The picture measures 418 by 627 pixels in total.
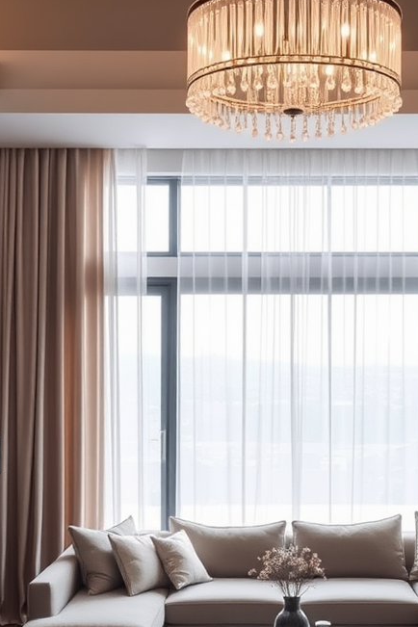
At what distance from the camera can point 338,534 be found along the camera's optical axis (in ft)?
18.0

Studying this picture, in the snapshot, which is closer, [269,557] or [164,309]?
[269,557]

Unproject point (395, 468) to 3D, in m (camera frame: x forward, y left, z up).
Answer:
(6.12, -1.19, -0.99)

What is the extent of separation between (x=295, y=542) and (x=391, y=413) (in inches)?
45.3

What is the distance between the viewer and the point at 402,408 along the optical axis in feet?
20.2

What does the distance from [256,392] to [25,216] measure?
1824 mm

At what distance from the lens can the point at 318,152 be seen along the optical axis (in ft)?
20.5

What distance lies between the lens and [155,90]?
211 inches

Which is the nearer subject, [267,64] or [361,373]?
[267,64]

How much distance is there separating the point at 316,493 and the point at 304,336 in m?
1.00

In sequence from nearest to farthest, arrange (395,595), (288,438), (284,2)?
(284,2), (395,595), (288,438)

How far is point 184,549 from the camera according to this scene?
5.29 meters

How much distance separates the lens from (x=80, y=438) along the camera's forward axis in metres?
6.16

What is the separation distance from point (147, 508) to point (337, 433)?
4.29ft

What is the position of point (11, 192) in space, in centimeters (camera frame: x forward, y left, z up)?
(628, 123, 75)

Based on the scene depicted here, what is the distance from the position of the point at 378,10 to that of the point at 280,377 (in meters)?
3.41

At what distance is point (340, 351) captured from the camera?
6184 millimetres

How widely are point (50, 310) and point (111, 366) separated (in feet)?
1.69

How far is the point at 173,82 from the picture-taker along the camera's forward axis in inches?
212

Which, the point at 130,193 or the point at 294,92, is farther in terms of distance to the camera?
the point at 130,193

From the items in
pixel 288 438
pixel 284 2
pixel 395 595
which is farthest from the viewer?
pixel 288 438

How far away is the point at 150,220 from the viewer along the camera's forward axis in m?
6.39

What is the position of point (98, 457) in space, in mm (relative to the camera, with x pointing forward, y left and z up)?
(6157, 690, -914)
